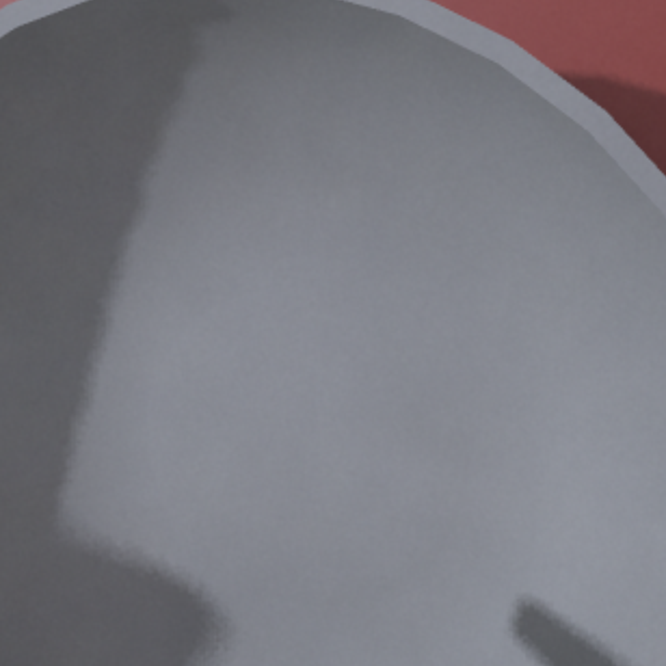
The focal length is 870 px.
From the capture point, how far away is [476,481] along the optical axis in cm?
15.8

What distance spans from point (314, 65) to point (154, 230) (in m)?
0.047

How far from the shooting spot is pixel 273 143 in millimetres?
147

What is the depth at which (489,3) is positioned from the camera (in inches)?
5.68

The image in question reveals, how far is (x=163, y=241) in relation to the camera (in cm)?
16.3

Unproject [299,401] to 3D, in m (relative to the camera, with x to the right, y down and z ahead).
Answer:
(-0.006, 0.013, 0.165)

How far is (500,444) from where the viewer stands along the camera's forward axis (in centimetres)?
15.5

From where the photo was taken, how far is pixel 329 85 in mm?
134

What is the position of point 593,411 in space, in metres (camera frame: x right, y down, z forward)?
(0.043, 0.013, 0.142)

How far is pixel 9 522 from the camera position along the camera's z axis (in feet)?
0.581

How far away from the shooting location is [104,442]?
179mm

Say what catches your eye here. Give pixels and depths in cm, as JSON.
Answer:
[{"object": "bowl", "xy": [286, 450], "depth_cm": 16.8}]
